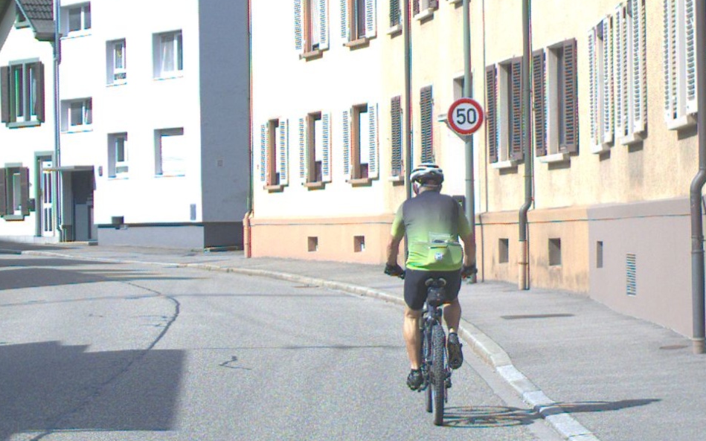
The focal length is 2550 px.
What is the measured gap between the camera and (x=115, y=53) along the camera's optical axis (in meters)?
78.0

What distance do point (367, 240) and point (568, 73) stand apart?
18236 millimetres

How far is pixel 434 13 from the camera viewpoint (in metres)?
47.6

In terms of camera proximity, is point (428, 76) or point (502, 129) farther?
point (428, 76)

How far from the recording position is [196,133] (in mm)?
74303

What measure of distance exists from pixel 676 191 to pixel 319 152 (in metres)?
31.3

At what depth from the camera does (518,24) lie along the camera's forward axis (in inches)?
1563

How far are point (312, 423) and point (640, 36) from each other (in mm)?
12807

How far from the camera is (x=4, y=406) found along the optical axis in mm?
19311

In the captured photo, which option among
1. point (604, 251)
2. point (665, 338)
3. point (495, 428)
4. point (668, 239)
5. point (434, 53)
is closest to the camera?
point (495, 428)

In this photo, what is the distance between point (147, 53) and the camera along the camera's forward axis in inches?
3022

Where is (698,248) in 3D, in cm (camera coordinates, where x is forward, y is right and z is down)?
(2447, 332, 26)

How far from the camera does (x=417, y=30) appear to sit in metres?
49.3

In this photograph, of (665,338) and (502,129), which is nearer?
(665,338)

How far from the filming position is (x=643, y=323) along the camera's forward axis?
26.6m

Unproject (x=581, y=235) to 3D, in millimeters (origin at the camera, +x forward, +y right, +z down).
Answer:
(35059, 3135, 200)

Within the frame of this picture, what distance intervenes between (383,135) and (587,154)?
18933 mm

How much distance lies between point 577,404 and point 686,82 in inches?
306

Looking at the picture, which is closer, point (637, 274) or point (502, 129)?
point (637, 274)

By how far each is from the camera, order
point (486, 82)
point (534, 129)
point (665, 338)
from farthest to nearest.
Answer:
1. point (486, 82)
2. point (534, 129)
3. point (665, 338)

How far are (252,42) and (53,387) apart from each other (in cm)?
5265

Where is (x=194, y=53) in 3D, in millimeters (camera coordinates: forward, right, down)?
(74147, -4606, -4812)

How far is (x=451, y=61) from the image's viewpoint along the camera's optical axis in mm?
45814
